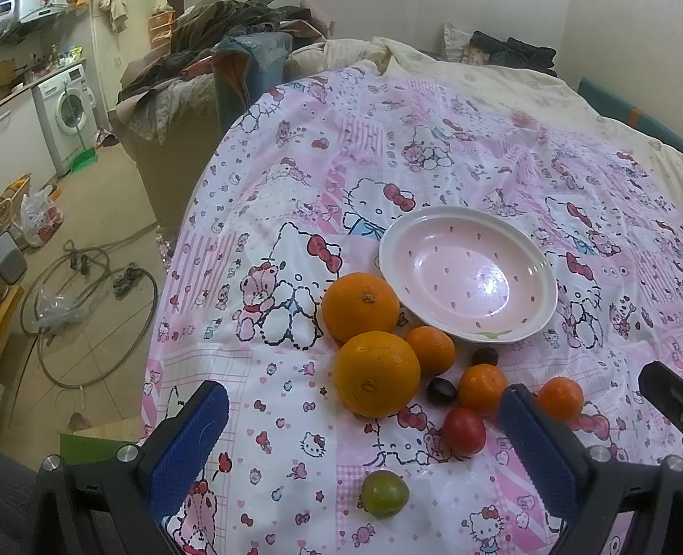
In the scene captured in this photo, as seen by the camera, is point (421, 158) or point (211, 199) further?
point (421, 158)

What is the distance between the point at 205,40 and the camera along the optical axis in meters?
0.64

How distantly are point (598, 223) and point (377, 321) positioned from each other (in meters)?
0.46

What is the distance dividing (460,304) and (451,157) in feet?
0.95

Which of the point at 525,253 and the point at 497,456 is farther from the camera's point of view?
the point at 525,253

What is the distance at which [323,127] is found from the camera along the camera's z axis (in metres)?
0.51

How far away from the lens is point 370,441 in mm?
204

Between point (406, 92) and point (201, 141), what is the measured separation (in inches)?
19.52

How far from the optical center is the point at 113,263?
1.01 meters

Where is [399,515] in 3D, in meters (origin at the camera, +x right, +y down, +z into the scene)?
(0.035, 0.154, 0.163)

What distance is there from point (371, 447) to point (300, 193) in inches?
11.69

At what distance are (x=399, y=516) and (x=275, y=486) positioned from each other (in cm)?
8.3

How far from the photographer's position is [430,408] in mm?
229

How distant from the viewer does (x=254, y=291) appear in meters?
0.28

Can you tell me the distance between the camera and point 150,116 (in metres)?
0.60

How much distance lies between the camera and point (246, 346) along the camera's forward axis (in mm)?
245

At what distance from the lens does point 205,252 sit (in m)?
0.35

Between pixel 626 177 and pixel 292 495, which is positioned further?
pixel 626 177

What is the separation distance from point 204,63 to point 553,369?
892 mm

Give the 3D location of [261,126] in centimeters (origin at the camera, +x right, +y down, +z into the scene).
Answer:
(-12.5, -23.3, 44.6)

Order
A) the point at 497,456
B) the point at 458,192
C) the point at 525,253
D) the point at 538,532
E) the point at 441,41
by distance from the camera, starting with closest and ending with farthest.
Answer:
the point at 538,532 < the point at 497,456 < the point at 525,253 < the point at 458,192 < the point at 441,41

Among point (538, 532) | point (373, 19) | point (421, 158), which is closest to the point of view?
point (538, 532)

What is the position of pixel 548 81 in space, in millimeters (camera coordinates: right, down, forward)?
(884, -884, 996)
